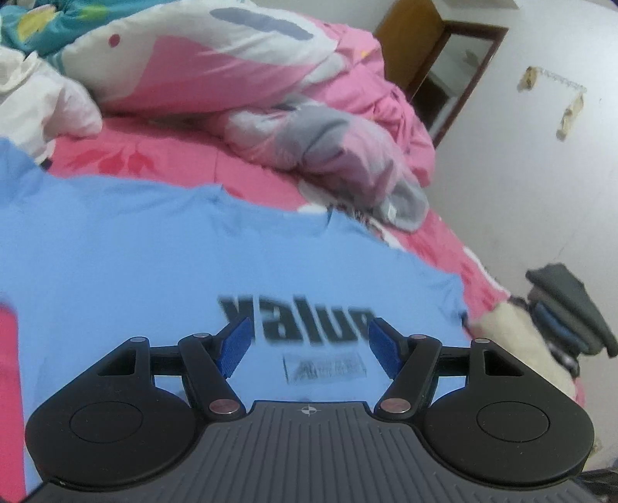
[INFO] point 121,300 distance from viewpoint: 166 millimeters
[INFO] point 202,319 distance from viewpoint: 197 millimeters
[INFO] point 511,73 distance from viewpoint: 1343 millimeters
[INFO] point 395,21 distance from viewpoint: 1648 millimeters
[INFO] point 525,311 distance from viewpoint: 478 millimeters
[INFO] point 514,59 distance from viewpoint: 1302 millimeters
